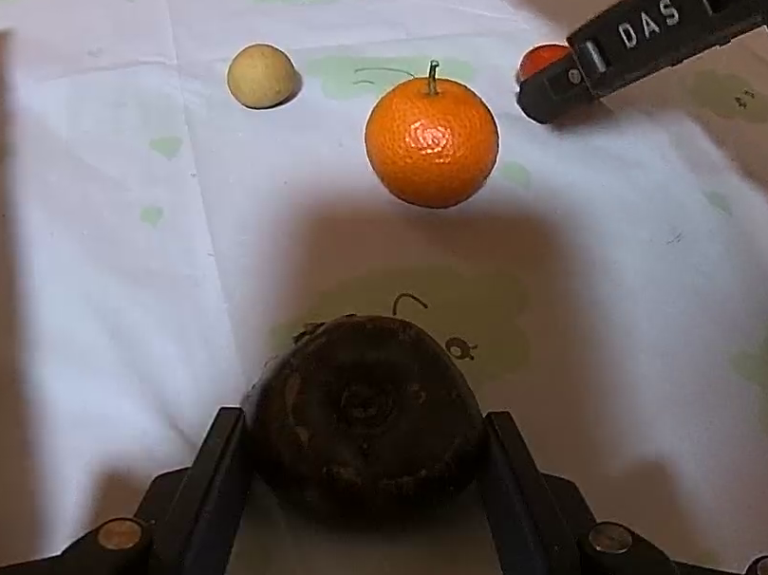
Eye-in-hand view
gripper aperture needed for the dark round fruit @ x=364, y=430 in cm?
4.3 centimetres

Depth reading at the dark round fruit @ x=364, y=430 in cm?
10.2 centimetres

